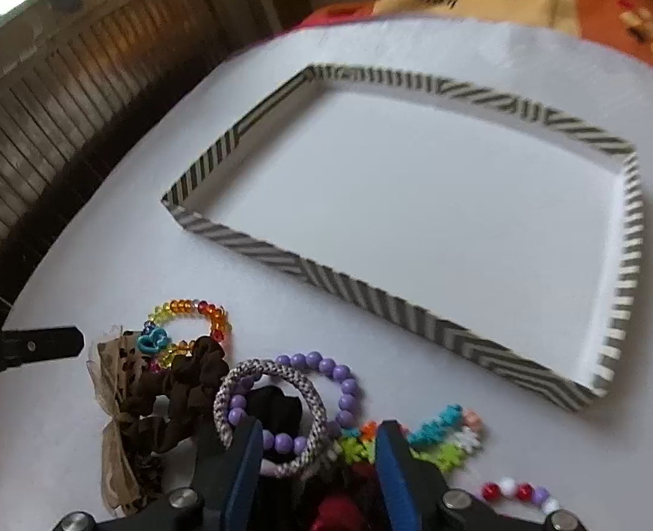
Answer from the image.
Operator: how far away is the point at column 499, row 274 from the camera in this shot
Measure in cm.
Robot: 21.1 centimeters
Operator: Depth-wise, which is further back, the point at column 139, row 394 or the point at column 582, row 208?
Robot: the point at column 582, row 208
Operator: How much greater is the camera distance to the point at column 211, row 271 than to the point at column 447, row 448, in cm?
Robot: 10.9 centimeters
Operator: Compute the norm of the vector from the point at column 211, row 271 to the point at column 582, row 208. Measure in cm.
Robot: 28.6 centimeters
Operator: Not the pixel distance, the real one: how far is the point at column 30, row 296 from the point at column 487, row 193, in cm?
Robot: 46.7 centimeters
Operator: How much distance separates the camera from the point at column 30, row 296, in cm?
Robot: 32.0 centimeters
Operator: Between the point at column 499, row 274 and the point at column 139, row 394, how far is it, in cm?
Robot: 23.6 centimeters
Operator: what depth is the point at column 487, row 193 at
Measure in cm.
Robot: 25.2 centimeters
